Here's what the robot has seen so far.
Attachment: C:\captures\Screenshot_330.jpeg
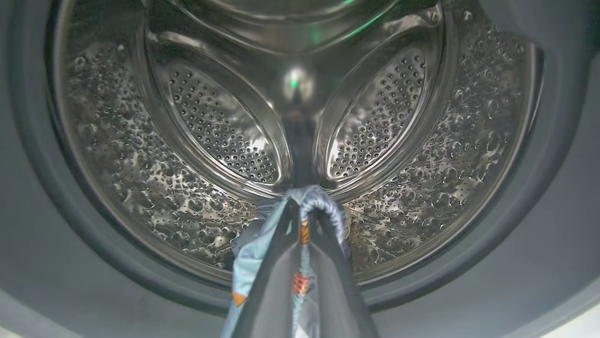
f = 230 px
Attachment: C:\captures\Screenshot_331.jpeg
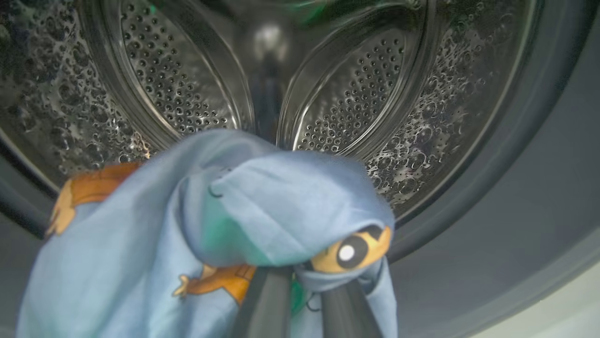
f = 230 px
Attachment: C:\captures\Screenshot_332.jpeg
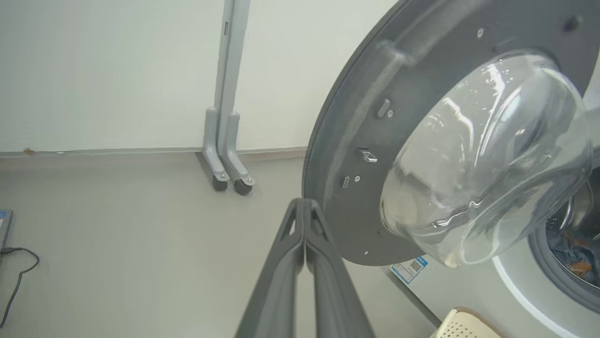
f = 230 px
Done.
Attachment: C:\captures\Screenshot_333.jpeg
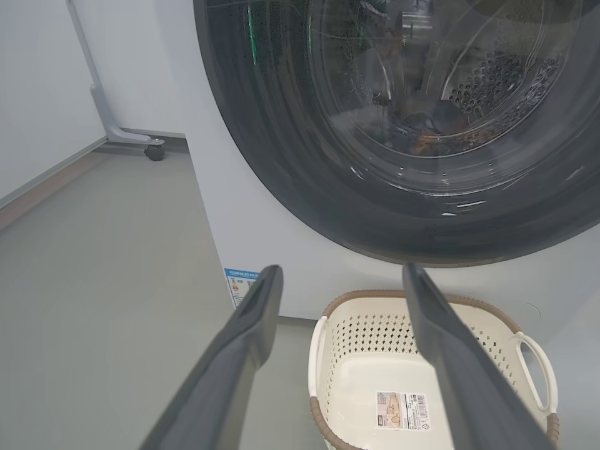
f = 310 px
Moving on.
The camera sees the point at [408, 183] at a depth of 34.5 cm.
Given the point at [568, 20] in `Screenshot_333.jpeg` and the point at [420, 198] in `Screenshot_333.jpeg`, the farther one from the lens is the point at [420, 198] in `Screenshot_333.jpeg`.
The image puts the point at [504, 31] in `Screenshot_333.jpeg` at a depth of 24.3 cm.
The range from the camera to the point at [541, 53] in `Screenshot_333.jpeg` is 24.7 cm.
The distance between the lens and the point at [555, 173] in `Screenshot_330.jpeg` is 15.2 cm.
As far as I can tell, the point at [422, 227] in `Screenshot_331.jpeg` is 19.5 cm from the camera.
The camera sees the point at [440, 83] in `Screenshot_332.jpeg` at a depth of 12.9 cm.
